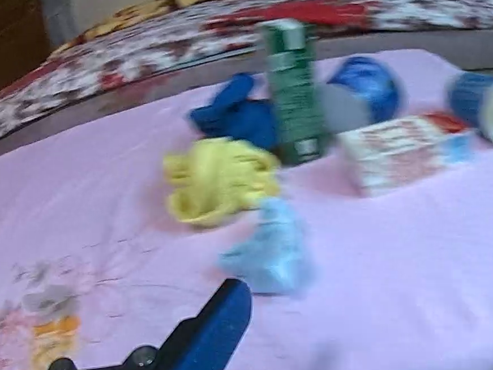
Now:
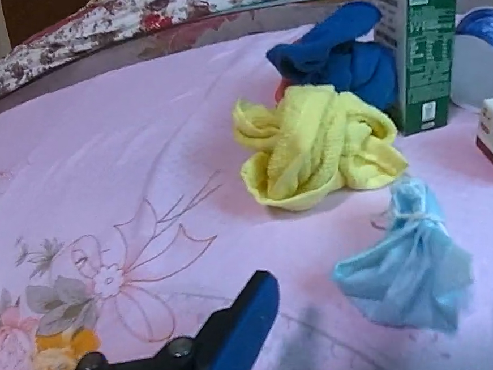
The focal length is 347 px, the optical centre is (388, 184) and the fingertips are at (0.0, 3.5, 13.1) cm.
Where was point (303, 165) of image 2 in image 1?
[204, 195]
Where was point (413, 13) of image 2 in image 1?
[278, 77]
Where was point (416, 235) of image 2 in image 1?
[267, 235]
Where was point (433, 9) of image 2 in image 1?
[298, 70]
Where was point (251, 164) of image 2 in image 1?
[172, 196]
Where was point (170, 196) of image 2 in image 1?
[128, 223]
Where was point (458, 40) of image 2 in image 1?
[327, 88]
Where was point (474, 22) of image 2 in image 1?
[345, 70]
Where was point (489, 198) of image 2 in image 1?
[346, 208]
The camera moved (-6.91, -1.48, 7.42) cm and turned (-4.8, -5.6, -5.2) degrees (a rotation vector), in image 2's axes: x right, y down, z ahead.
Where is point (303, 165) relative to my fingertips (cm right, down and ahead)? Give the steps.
Match in image 1: (204, 195)
Lens distortion: too large to triangulate
Depth by eye ≈ 17.0 cm
Right of the camera = (x - centre x) * depth / focal length = (303 - 388) * 17.0 / 347 = -4.2 cm
Down from the camera = (y - centre y) * depth / focal length = (165 - 184) * 17.0 / 347 = -0.9 cm
From the fingertips = (right, down, depth) - fingertips = (-4.2, -0.9, 17.0) - (0.0, 3.5, 13.1) = (-4.2, -4.4, 3.9) cm
Between the fingers? no
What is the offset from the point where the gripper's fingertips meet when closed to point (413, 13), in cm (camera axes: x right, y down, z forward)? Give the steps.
Match in image 1: (278, 77)
Lens distortion: too large to triangulate
Depth by eye ≈ 19.2 cm
Right of the camera ≈ 1.5 cm
Down from the camera ≈ -10.3 cm
From the fingertips = (right, down, depth) - fingertips = (1.5, -10.3, 19.2) - (0.0, 3.5, 13.1) = (1.5, -13.8, 6.1) cm
Between the fingers? no
